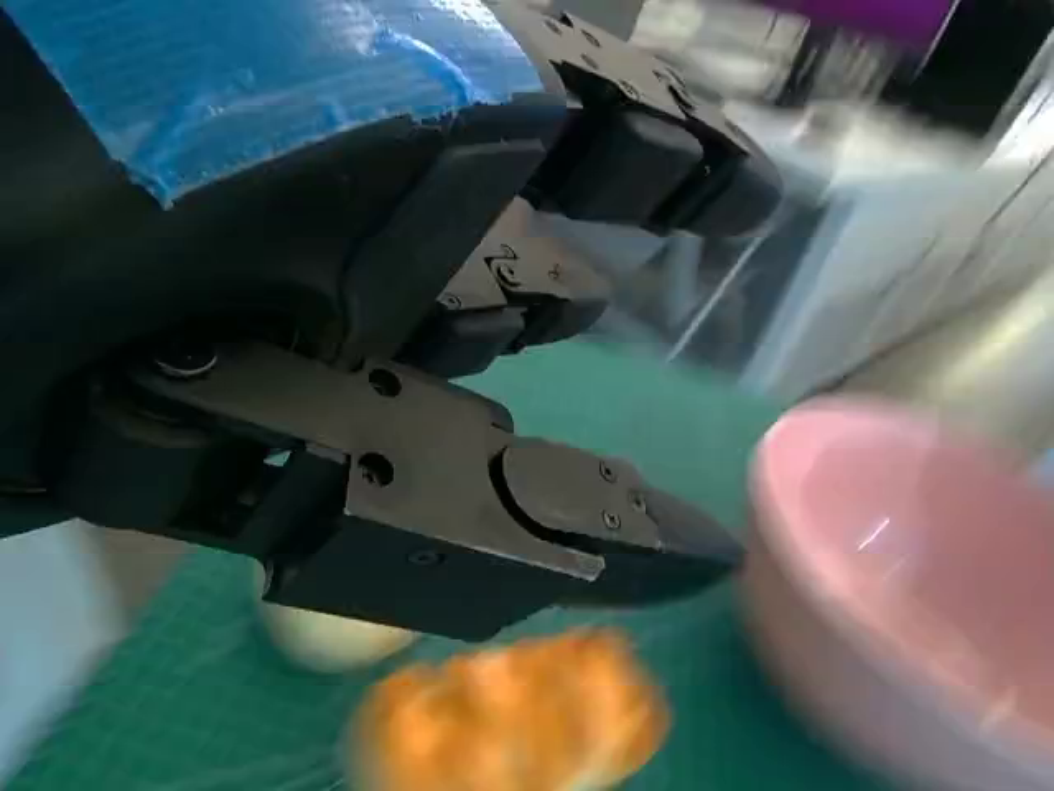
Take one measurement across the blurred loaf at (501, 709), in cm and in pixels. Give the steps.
Physical size: about 13.4 cm
Edges: (354, 709), (669, 709)
Apparent size = 669 - 354 = 315 px
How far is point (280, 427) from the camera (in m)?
0.062
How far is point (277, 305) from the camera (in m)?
0.065
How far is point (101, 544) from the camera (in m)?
0.283
